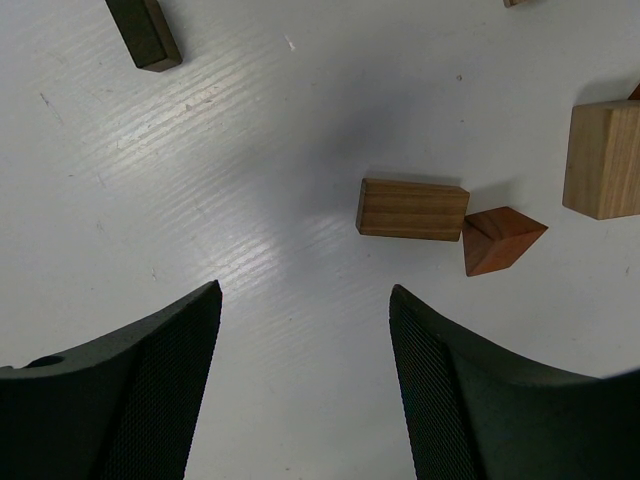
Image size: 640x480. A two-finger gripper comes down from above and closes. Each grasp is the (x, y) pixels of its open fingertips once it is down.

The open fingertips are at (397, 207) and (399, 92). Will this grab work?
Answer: No

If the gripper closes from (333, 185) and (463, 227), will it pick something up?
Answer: No

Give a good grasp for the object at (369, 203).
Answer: [[400, 250], [417, 162]]

